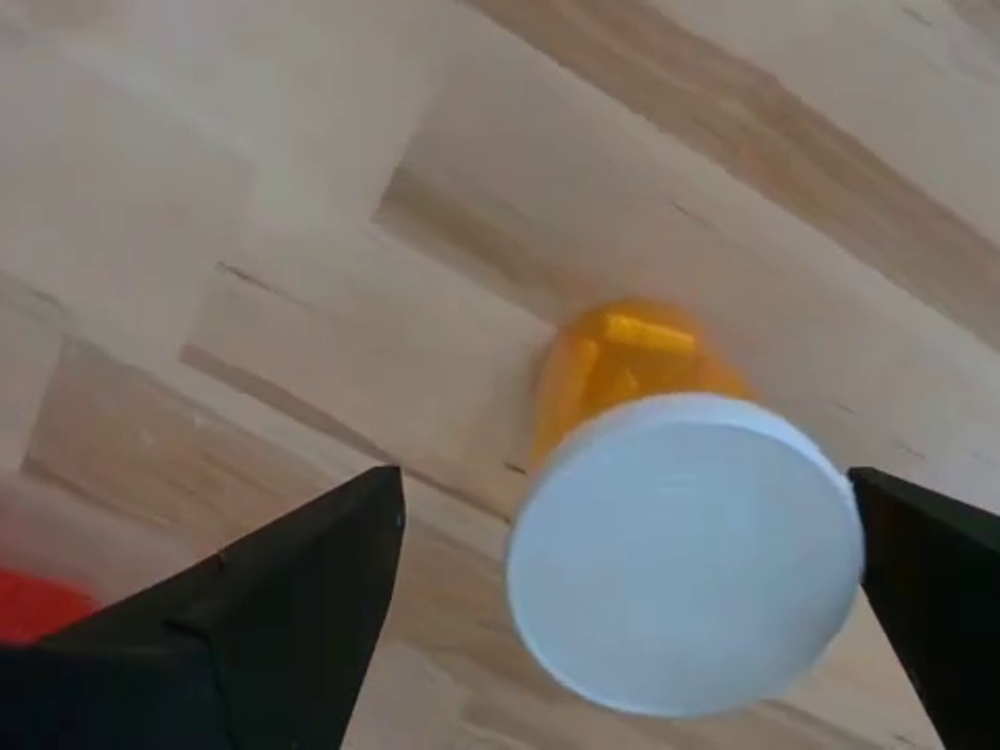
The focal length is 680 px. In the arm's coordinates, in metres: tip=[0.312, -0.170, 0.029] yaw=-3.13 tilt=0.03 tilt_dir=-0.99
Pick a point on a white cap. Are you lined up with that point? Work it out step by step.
White cap: at (686, 551)
Going straight down, the gripper lands at: (636, 490)
Offset right in the image ≈ 0.003 m
Offset up in the image ≈ 0.008 m (as if seen from straight overhead; perspective puts the point's pixel below the landing spot)
Image right, in the arm's axes = (cos(yaw), sin(yaw)) = (cos(-3.13), sin(-3.13)) = (-1.000, -0.012)
Image up, in the arm's axes = (-sin(yaw), cos(yaw)) = (0.012, -1.000)
Move = offset right × image right + offset up × image up = 0.003 × (-1.000, -0.012) + 0.008 × (0.012, -1.000) = (-0.003, -0.008) m
Goal = tip + move = (0.312, -0.170) + (-0.003, -0.008) = (0.309, -0.178) m
Distance to move = √((-0.003)² + (-0.008)²) = 0.009 m
Lined up (within 0.02 m)? 0.009 < 0.02, so yes
